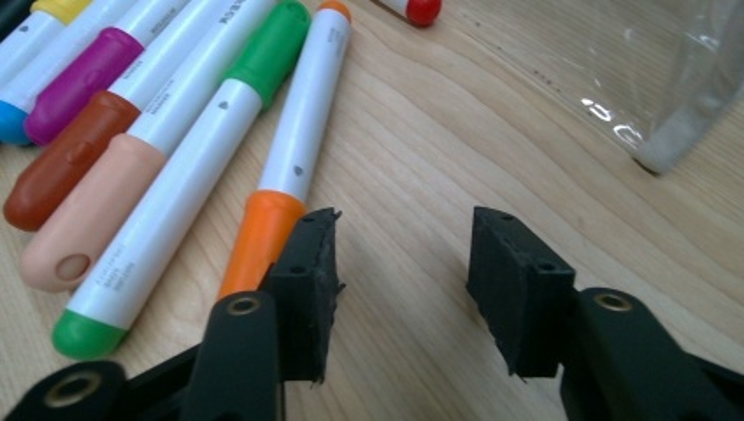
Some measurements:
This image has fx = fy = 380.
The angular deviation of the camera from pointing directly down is 26 degrees.
